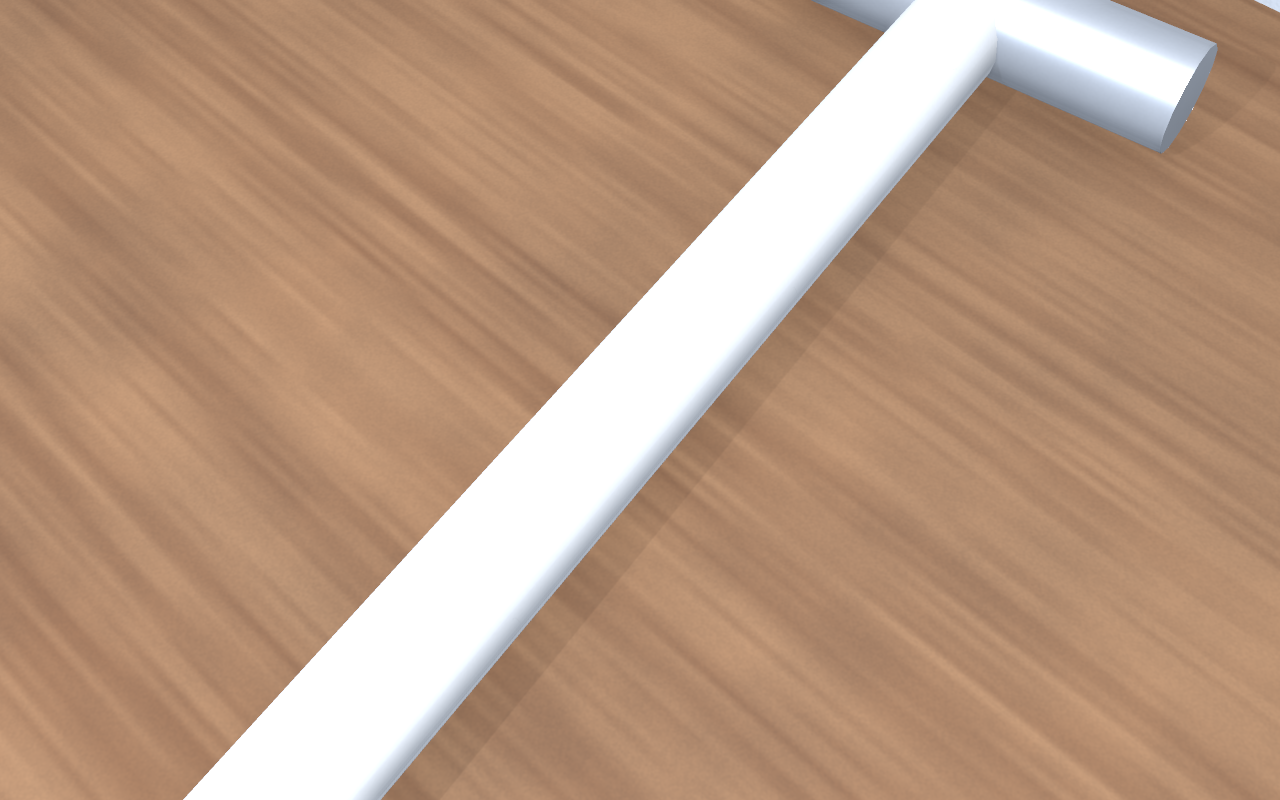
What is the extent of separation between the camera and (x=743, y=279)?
1.008 ft

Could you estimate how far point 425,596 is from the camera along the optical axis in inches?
10.42

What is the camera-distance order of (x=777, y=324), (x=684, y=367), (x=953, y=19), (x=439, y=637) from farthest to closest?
(x=953, y=19) > (x=777, y=324) > (x=684, y=367) > (x=439, y=637)

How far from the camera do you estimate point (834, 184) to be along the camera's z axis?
0.323 metres

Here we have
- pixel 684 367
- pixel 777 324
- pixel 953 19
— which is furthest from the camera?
pixel 953 19

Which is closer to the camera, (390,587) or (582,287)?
(390,587)

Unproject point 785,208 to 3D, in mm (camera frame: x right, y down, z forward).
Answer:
(30, -40, 317)

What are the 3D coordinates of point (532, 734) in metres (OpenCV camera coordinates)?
(-0.019, 0.061, 0.277)

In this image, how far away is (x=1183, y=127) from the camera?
0.365m

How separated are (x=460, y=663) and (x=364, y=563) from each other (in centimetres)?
4.3

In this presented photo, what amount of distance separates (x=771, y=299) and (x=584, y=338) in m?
0.044

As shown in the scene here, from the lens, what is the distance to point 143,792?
0.271 meters

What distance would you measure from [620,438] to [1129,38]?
0.156m

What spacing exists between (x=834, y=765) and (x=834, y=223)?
11.4cm

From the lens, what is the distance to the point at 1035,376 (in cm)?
32.2

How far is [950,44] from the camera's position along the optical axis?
34.7cm

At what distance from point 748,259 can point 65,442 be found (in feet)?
0.478

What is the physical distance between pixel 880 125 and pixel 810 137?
16 millimetres

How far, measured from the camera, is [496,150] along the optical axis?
1.192 ft

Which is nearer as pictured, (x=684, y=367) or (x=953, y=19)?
(x=684, y=367)

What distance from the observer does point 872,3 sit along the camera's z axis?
0.371 metres

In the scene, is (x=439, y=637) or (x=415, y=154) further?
(x=415, y=154)

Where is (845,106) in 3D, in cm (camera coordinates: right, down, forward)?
(4.5, -6.4, 33.4)
